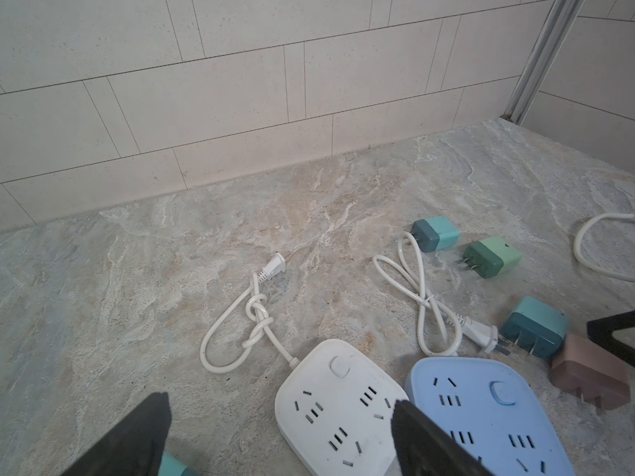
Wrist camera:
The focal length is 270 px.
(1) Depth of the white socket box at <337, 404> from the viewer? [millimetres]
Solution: 224 mm from the camera.
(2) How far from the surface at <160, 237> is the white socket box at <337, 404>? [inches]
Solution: approx 14.4 in
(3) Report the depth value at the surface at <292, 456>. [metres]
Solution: I'd say 0.220 m.
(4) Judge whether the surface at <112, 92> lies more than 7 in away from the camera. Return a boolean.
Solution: True
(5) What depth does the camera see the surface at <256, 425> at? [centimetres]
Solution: The camera is 23.5 cm from the surface at <256, 425>.
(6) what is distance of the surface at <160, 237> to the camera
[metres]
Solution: I'd estimate 0.415 m.
